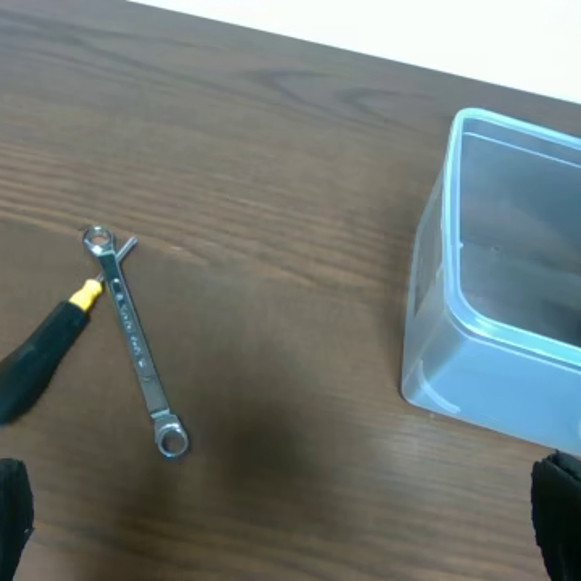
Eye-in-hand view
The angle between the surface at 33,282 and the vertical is 90 deg.
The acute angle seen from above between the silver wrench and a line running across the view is 63 deg.
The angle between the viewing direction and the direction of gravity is 40 deg.
